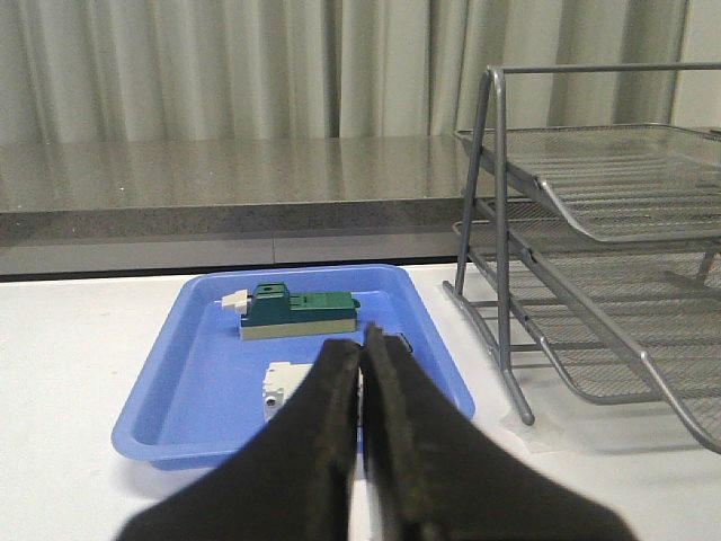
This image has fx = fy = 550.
viewer distance to point (395, 113) - 129 centimeters
point (613, 325) camera depth - 31 centimeters
point (337, 20) z distance from camera - 122 centimeters
